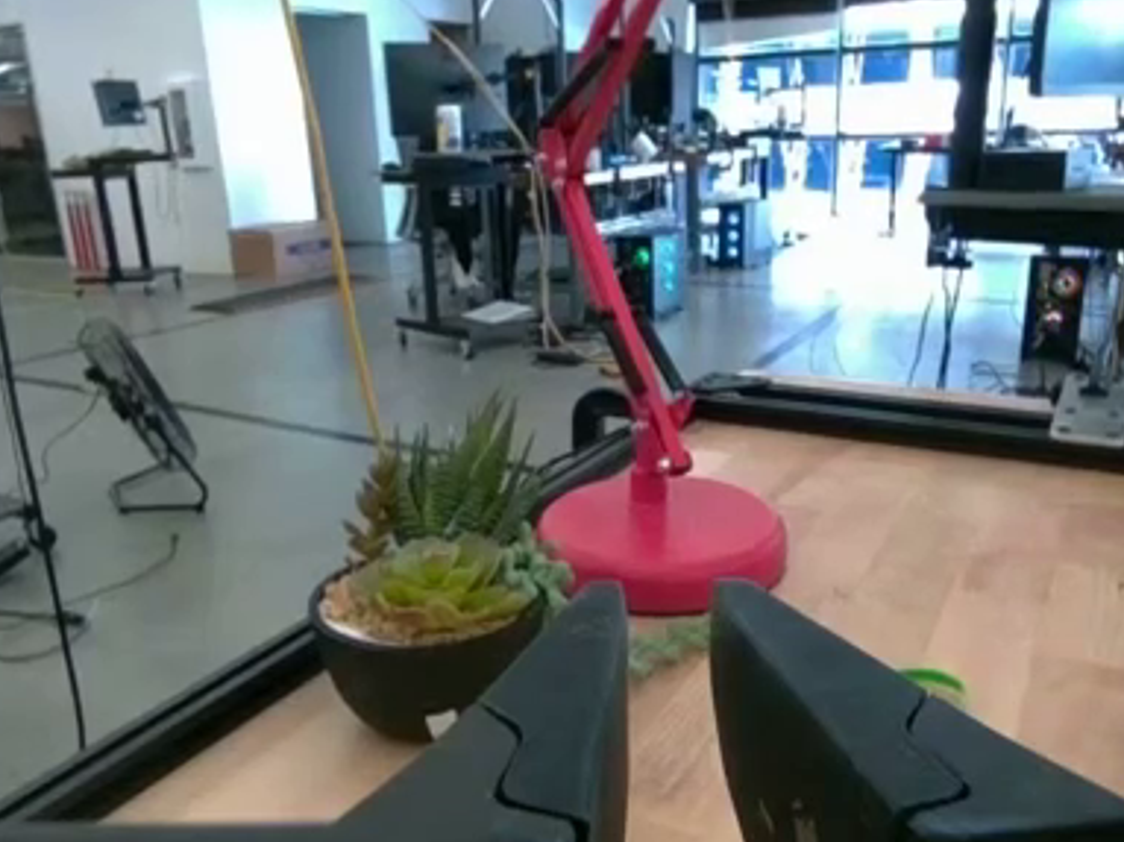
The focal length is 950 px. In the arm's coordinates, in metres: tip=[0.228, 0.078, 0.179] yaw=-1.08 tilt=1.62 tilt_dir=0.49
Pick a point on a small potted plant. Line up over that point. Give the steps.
Small potted plant: pixel (438, 599)
Where the gripper would land: below the image
Offset right in the image ≈ -0.069 m
Offset up in the image ≈ 0.241 m
Image right, in the arm's axes = (cos(yaw), sin(yaw)) = (cos(-1.08), sin(-1.08)) = (0.471, -0.882)
Image up, in the arm's axes = (-sin(yaw), cos(yaw)) = (0.882, 0.471)
Move = offset right · image right + offset up · image up = -0.069 · (0.471, -0.882) + 0.241 · (0.882, 0.471) = (0.180, 0.174) m
Goal = tip + move = (0.228, 0.078) + (0.180, 0.174) = (0.408, 0.252) m
Distance to move = √(0.180² + 0.174²) = 0.250 m
Lined up before the move (within 0.02 m)? 0.250 ≥ 0.02, so no
